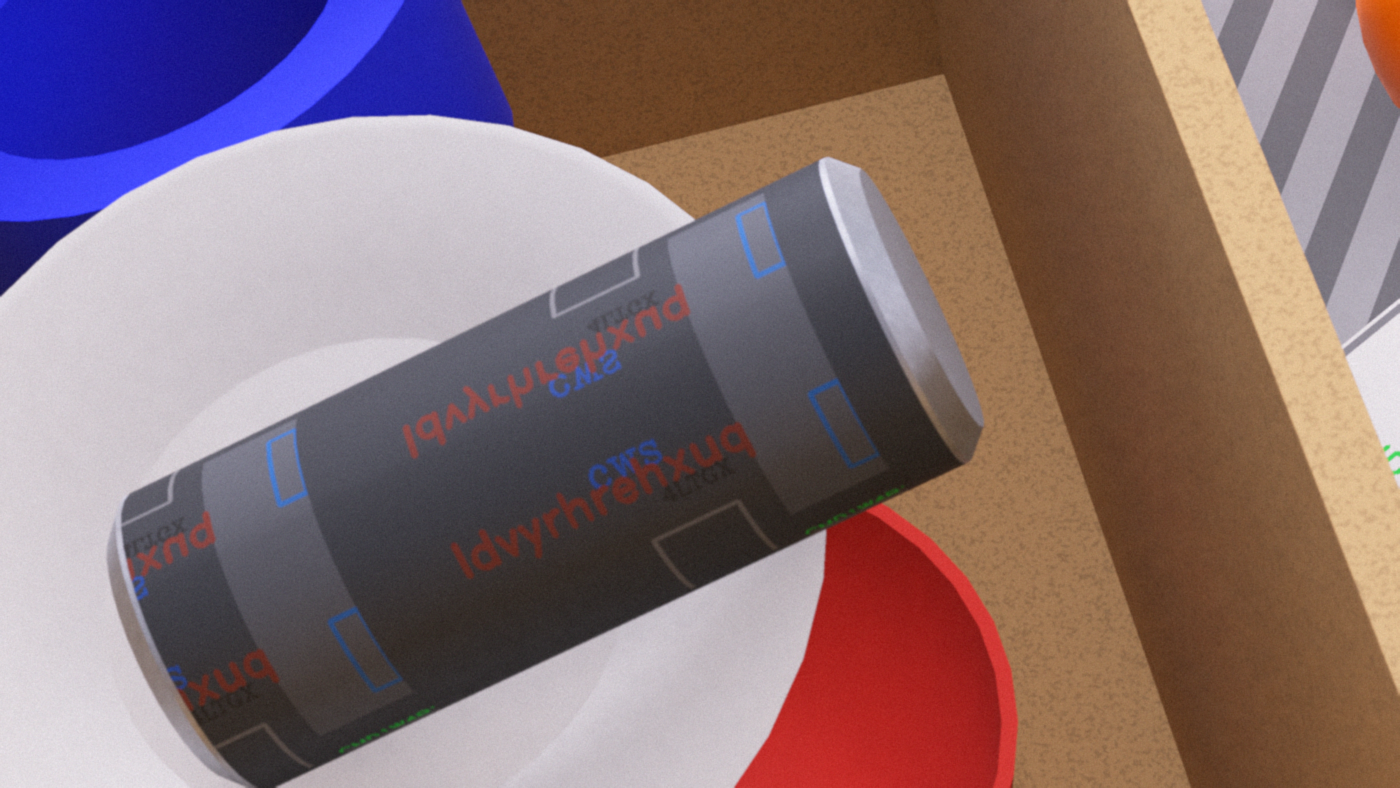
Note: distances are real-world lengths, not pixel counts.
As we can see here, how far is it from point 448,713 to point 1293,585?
14.5cm

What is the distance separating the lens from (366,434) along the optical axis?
0.67 m

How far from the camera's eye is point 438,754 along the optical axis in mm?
707

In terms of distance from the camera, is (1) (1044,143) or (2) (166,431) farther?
(1) (1044,143)

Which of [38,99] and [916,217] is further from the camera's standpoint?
[916,217]

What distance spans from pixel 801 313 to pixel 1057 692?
22.6 centimetres

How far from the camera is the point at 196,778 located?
71.2 cm

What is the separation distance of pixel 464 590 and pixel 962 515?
24.4cm

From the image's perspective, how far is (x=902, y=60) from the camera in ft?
3.15

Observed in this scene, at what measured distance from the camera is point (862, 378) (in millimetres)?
651

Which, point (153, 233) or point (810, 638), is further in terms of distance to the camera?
point (810, 638)

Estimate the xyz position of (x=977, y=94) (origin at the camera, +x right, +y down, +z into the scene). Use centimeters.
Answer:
(5.9, -6.4, 91.1)

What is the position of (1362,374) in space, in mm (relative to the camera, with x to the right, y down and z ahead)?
(134, -4, 868)

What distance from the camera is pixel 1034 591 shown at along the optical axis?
874 millimetres

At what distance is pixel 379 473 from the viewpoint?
2.178ft

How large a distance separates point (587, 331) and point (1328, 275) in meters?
0.30

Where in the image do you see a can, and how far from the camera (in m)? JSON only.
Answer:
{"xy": [542, 478], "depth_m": 0.658}

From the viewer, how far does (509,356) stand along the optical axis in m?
0.67
